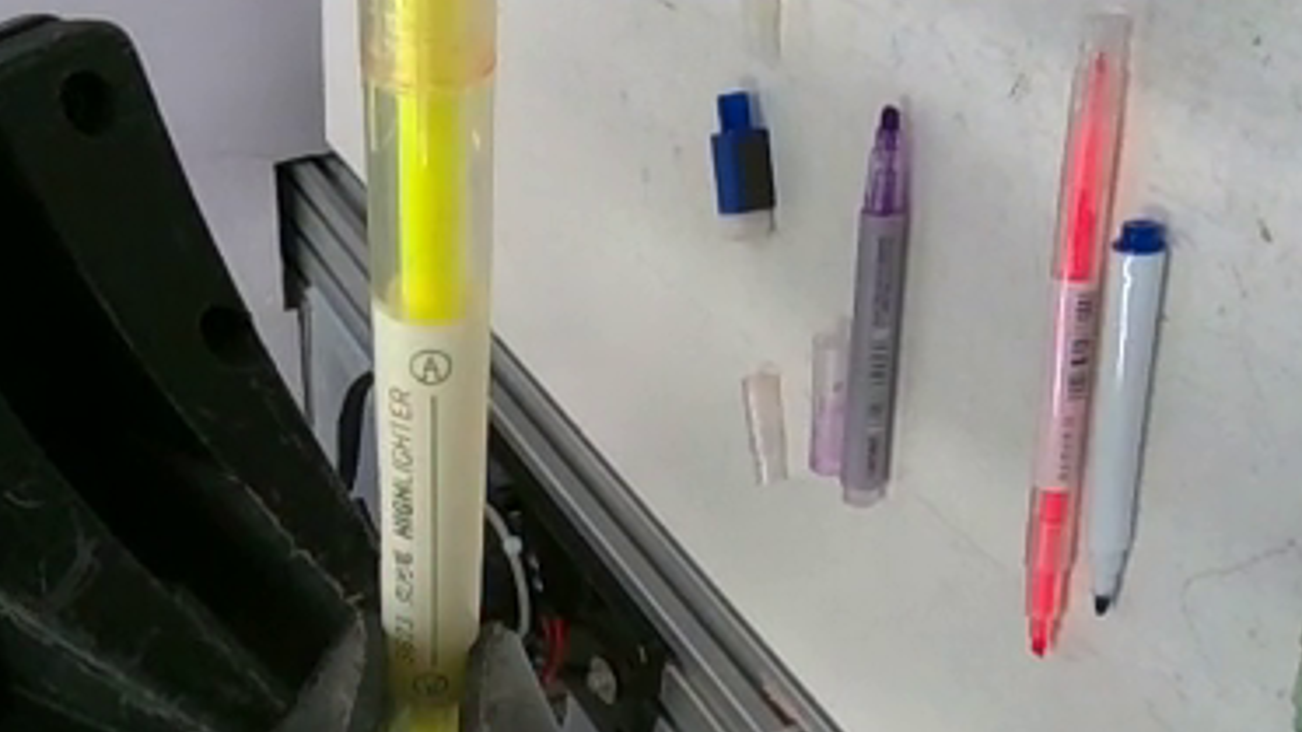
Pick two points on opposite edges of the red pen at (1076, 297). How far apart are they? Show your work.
Actual size ~ 14.3 cm
Edge pixels: (1037, 653), (1107, 16)
Size in pixels = sqrt((1107 - 1037)**2 + (653 - 16)**2) = 641 px
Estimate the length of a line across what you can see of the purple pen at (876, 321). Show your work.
Actual size ~ 10.5 cm
Edge pixels: (864, 506), (892, 108)
Size in pixels = sqrt((892 - 864)**2 + (506 - 108)**2) = 399 px
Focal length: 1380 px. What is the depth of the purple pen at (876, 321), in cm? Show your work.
Distance = focal length * actual size / size in pixels = 1380 * 10.5 / 399 = 36.3 cm
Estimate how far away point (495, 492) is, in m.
0.603
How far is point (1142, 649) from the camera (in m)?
0.303
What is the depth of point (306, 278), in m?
0.839
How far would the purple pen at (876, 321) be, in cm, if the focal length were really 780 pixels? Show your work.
Distance = focal length * actual size / size in pixels = 780 * 10.5 / 399 = 20.5 cm
